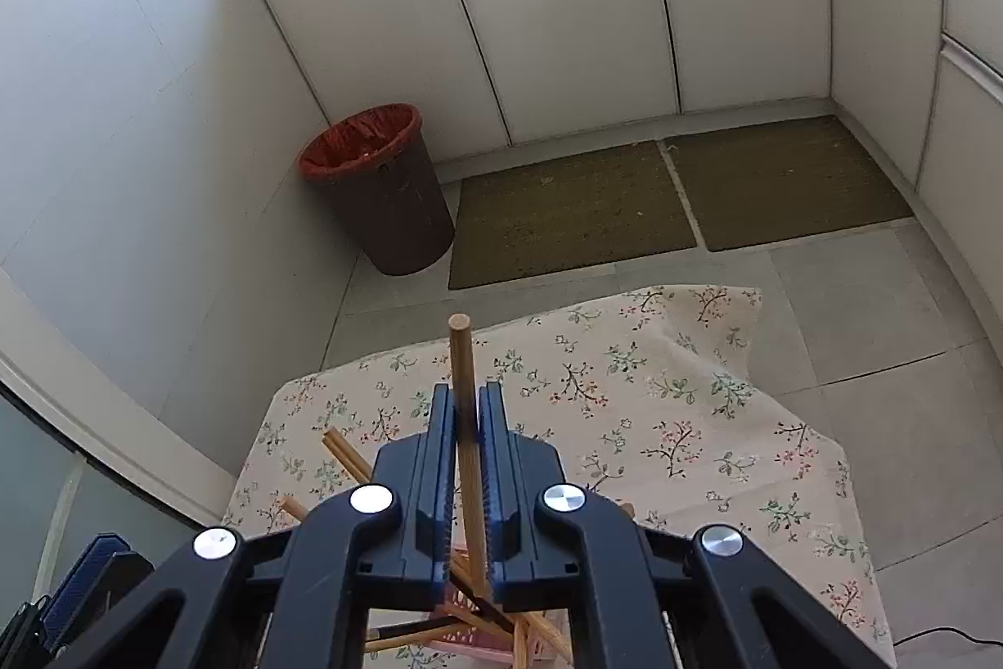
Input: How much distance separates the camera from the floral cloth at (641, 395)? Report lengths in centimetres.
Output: 43.2 centimetres.
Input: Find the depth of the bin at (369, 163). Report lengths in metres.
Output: 0.865 metres.
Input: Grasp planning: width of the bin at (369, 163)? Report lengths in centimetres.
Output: 22.0 centimetres.
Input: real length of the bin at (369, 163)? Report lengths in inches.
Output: 14.3 inches.
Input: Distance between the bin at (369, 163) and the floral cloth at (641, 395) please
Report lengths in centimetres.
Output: 62.7 centimetres.
